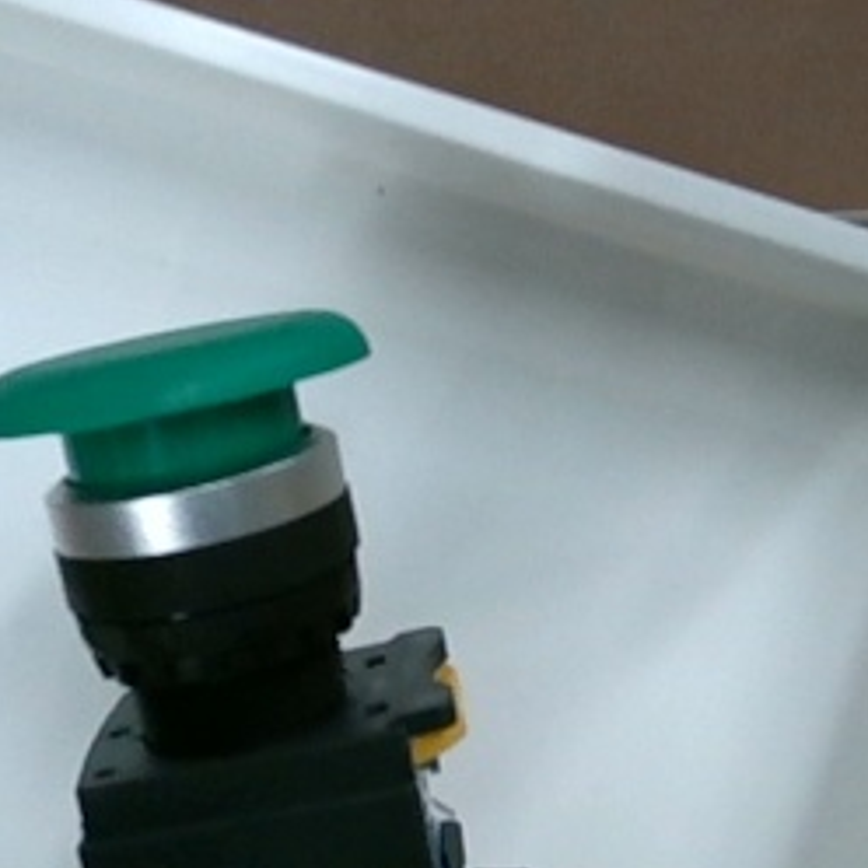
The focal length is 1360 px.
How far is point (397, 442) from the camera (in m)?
0.23
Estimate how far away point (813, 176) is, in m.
0.30
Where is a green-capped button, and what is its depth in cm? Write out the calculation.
Position in the image: (162, 411)
Endpoints: (159, 337), (189, 485)
Apparent size = sqrt((189 - 159)^2 + (485 - 337)^2) = 151 px
Real size: about 1.4 cm
Distance = focal length * real size / apparent size = 1360 * 1.4 / 151 = 12.6 cm
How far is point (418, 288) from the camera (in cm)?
22.0
